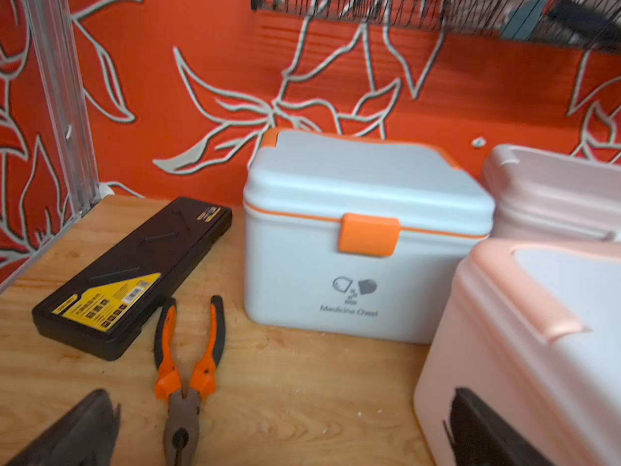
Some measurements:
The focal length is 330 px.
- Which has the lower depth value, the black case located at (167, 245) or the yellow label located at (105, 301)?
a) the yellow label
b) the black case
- a) the yellow label
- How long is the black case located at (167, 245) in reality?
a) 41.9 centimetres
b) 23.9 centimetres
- b) 23.9 centimetres
